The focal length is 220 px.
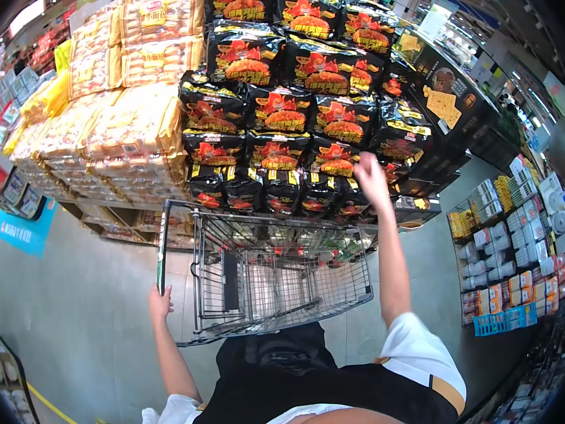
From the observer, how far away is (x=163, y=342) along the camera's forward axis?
409 millimetres

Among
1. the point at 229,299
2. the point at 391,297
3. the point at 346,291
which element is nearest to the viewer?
the point at 391,297

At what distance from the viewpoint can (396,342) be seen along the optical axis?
296 mm

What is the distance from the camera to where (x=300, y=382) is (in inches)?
10.75

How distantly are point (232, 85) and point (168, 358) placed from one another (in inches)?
28.27

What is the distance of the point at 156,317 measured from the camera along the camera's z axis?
0.466 meters

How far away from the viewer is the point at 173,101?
20.43 inches

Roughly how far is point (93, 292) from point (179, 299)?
29.16 inches

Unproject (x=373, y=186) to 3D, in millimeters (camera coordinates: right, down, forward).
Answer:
(220, -62, 493)

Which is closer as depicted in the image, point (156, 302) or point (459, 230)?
point (156, 302)

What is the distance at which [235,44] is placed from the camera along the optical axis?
409 mm

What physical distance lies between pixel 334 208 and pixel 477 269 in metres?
2.205

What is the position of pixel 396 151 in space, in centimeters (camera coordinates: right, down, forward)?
(37.2, -19.5, 62.0)

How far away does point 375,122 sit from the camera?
557mm

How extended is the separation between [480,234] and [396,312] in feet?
7.355

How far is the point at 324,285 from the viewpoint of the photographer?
46.41 inches

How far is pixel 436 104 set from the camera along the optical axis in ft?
1.793

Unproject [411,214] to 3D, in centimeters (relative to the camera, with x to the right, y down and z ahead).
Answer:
(61.4, 1.3, 90.3)

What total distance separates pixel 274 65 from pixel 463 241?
261.0 cm

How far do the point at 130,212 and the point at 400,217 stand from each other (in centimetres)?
140.3

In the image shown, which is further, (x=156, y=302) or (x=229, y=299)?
(x=229, y=299)

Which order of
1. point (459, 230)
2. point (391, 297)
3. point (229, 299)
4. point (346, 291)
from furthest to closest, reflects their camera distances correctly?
point (459, 230) > point (346, 291) > point (229, 299) > point (391, 297)

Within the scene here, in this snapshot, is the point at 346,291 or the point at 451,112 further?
the point at 346,291
